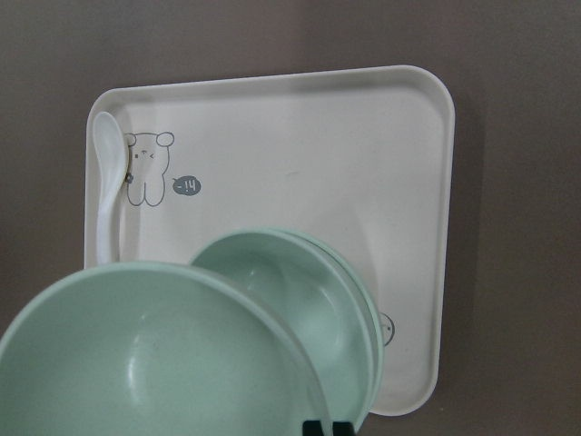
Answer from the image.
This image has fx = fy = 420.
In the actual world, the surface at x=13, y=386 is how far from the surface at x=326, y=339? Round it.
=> Approx. 17 centimeters.
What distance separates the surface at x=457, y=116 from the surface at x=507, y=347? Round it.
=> Approx. 14 centimeters.
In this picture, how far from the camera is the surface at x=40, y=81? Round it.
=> Approx. 42 centimeters.
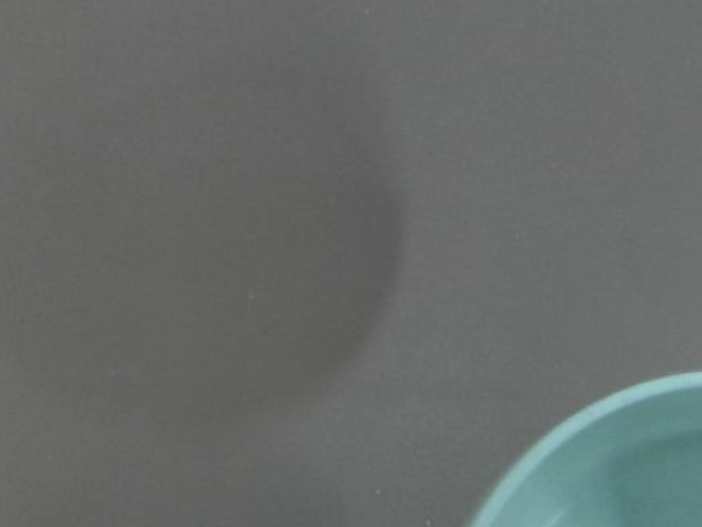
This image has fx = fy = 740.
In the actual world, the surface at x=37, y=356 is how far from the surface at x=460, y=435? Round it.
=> Approx. 16 centimeters.
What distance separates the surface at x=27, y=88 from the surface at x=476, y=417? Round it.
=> Approx. 20 centimeters.
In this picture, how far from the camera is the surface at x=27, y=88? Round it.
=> Approx. 22 centimeters.
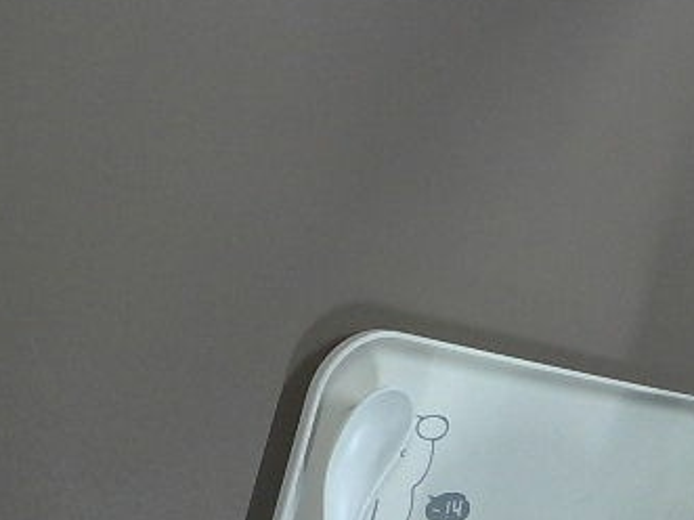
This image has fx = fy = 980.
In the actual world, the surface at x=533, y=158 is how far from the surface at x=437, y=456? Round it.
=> Approx. 15 centimeters.
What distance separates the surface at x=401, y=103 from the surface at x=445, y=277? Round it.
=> Approx. 8 centimeters.
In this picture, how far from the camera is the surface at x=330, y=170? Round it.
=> Approx. 41 centimeters.
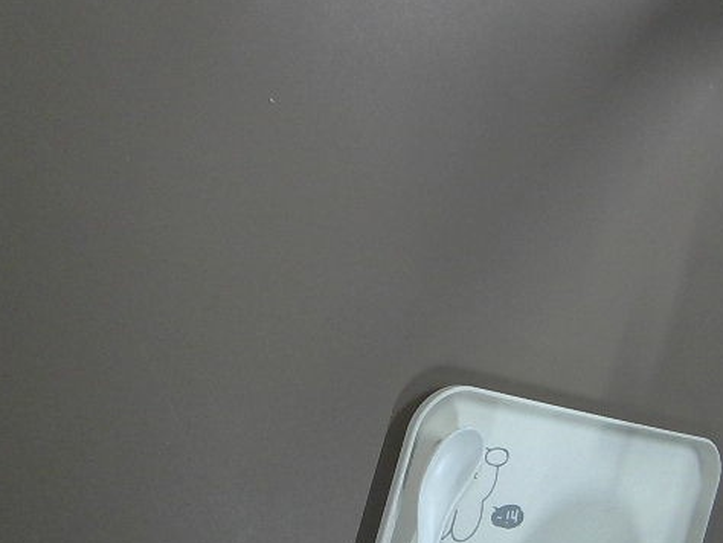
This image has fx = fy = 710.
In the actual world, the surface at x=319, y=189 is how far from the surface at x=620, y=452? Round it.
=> Approx. 30 centimeters.
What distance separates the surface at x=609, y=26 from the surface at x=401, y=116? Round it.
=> Approx. 17 centimeters.
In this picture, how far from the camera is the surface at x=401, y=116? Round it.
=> Approx. 39 centimeters.
